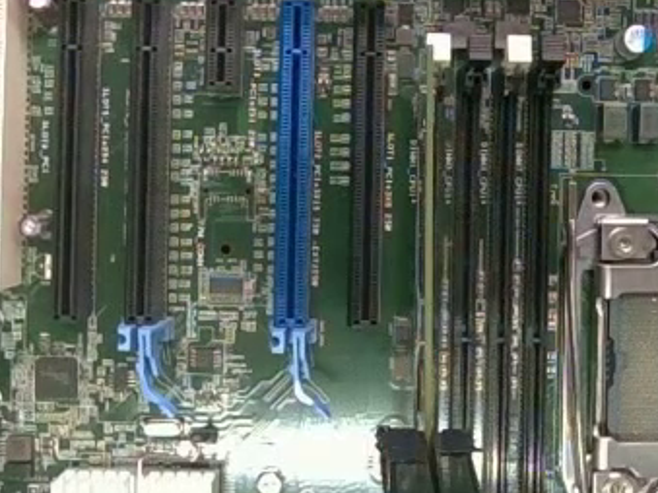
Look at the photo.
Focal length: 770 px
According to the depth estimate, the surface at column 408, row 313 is 0.22 m from the camera.
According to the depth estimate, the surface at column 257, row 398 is 0.22 m from the camera.
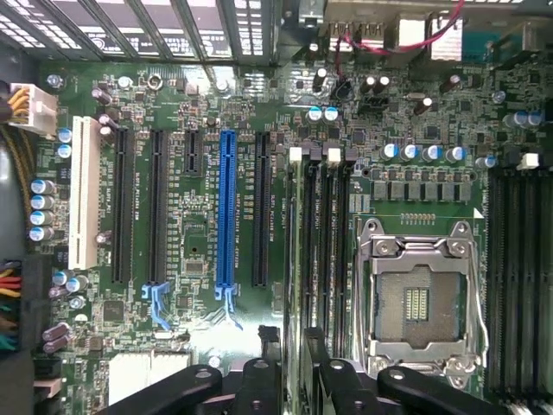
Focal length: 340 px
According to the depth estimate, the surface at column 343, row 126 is 0.21 m from the camera.
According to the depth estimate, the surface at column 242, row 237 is 0.21 m from the camera.
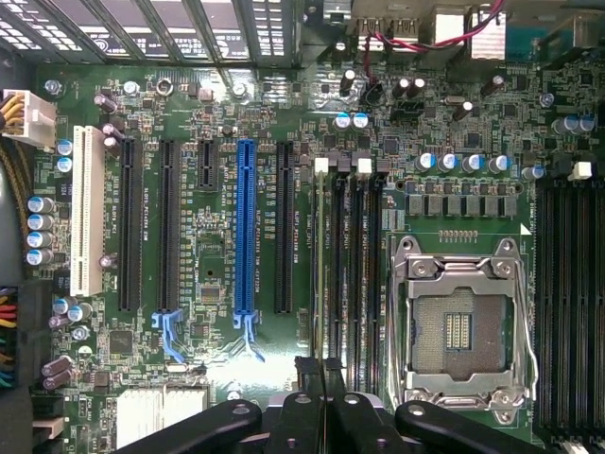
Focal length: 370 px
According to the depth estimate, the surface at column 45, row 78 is 0.20 m from the camera.
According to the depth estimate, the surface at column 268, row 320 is 0.20 m from the camera.
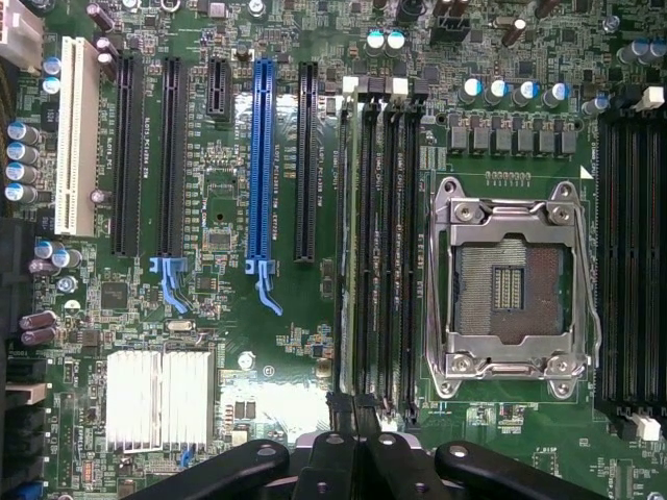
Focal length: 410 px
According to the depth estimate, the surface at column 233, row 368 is 0.19 m from the camera.
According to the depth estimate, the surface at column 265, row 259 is 0.18 m from the camera.
